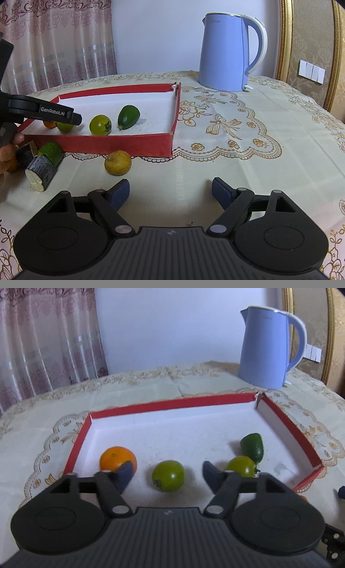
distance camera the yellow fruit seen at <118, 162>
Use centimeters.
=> about 16.2 centimetres
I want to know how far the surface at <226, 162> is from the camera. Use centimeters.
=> about 18.8 centimetres
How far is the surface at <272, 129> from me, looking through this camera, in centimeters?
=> about 25.0 centimetres
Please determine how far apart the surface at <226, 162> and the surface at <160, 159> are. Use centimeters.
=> about 8.0 centimetres
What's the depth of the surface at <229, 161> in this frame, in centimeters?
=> about 18.9 centimetres
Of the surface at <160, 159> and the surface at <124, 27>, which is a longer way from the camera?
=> the surface at <124, 27>
